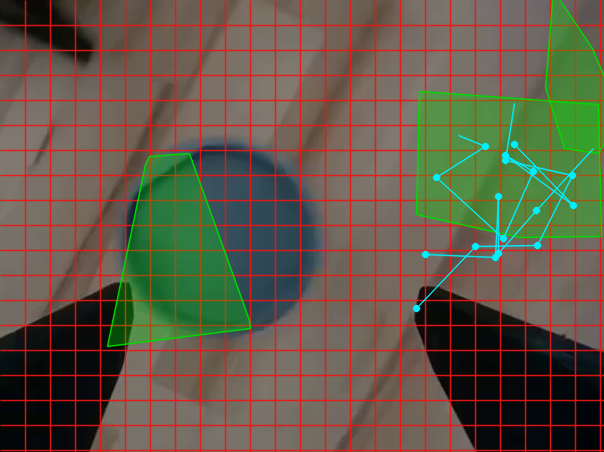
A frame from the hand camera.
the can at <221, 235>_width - 6.3 cm
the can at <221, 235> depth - 13.6 cm
